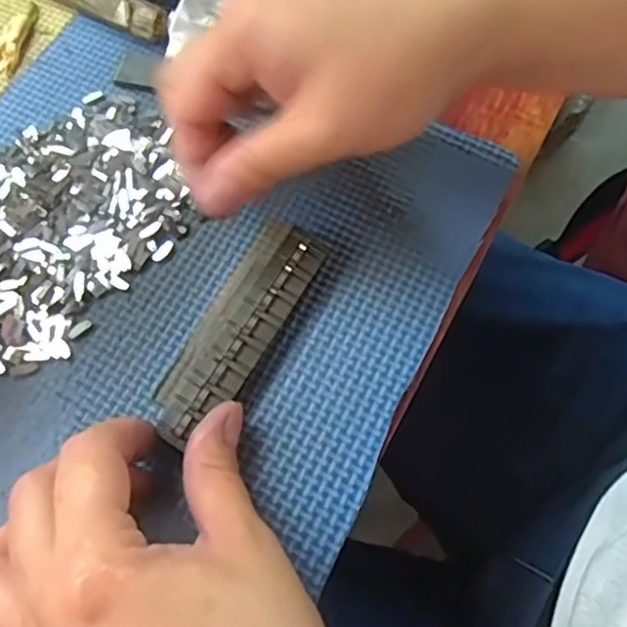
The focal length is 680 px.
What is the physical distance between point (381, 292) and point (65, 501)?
14.5 cm

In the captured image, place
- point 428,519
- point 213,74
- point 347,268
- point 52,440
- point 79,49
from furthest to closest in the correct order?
point 428,519 > point 79,49 > point 347,268 > point 52,440 > point 213,74

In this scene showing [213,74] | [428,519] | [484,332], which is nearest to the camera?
[213,74]

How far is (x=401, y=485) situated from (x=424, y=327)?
0.816 feet

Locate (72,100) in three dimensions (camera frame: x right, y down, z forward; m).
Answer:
(-0.116, -0.103, 0.315)

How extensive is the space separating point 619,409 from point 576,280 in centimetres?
8.8

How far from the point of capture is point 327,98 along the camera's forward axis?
21.6cm

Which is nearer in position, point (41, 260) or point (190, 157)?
point (190, 157)

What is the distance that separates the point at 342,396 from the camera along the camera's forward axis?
26.4 centimetres

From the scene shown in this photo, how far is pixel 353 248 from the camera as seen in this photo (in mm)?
289

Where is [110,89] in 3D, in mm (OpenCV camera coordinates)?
(-98, -108, 317)

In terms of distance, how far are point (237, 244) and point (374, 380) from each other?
0.081 meters

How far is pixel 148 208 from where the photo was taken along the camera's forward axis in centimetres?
28.6

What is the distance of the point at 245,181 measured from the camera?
0.793 feet

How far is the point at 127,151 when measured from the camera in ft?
0.947

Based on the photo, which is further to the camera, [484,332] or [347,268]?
[484,332]

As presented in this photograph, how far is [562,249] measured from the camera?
84.4 cm

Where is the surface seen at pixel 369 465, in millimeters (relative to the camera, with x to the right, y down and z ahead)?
(20, 55, 255)

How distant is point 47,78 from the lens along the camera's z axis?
322mm

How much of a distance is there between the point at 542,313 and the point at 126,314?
243 mm

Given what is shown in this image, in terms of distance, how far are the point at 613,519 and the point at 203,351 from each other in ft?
0.628

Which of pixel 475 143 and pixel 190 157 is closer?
pixel 190 157

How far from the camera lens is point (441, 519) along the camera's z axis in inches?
18.29
